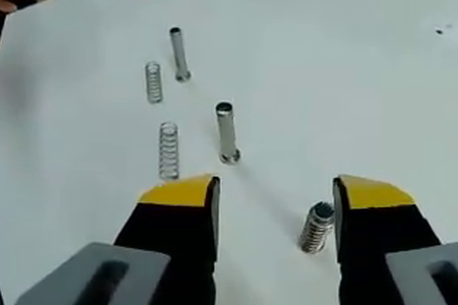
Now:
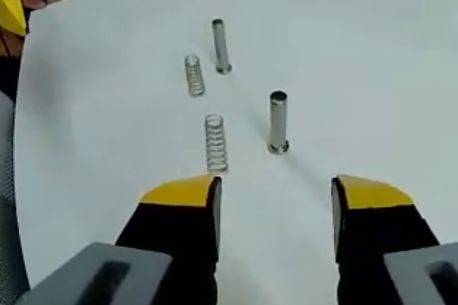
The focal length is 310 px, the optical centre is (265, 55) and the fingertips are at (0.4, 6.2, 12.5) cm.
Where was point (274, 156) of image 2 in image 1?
[227, 166]
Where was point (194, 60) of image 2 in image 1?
[155, 67]
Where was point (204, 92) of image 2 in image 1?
[162, 99]
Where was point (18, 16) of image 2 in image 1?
out of view
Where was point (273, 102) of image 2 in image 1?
[219, 113]
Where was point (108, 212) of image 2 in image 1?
[72, 215]
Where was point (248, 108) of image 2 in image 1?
[204, 117]
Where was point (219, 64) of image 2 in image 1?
[178, 72]
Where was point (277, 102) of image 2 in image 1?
[223, 113]
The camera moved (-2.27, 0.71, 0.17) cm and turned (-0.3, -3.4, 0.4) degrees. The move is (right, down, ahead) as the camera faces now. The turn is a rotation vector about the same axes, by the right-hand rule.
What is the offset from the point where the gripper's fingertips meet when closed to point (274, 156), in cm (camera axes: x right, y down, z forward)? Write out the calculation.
Match in image 1: (227, 166)
Lens distortion: small
With the camera's turn undone = (227, 166) rotated by (0.3, 3.4, -0.4) degrees = (246, 164)
Shift in x = 246 - 274 = -28 px
Pixels from centre = 246 - 265 = -19 px
Depth = (focal length * move right - pixels from centre * move ahead) / shift = (310 * (-2.27) - (-19) * 0.17) / (-28) = (-703.7 - (-3.23)) / (-28) = -700.47 / (-28) = 25.0 cm
Right of the camera: about 0.8 cm
Down from the camera: about 8.5 cm
From the fingertips = (right, down, depth) - fingertips = (0.8, 8.5, 25.0) - (0.4, 6.2, 12.5) = (0.4, 2.3, 12.5) cm
Between the fingers? no
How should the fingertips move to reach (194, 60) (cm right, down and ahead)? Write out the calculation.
Match in image 1: (155, 67)
Lens distortion: too large to triangulate
Depth by eye: about 34.5 cm
Right of the camera = (x - centre x) * depth / focal length = (194 - 265) * 34.5 / 310 = -7.9 cm
Down from the camera = (y - centre y) * depth / focal length = (60 - 55) * 34.5 / 310 = 0.6 cm
From the fingertips = (right, down, depth) - fingertips = (-7.9, 0.6, 34.5) - (0.4, 6.2, 12.5) = (-8.3, -5.6, 22.0) cm
Between the fingers? no
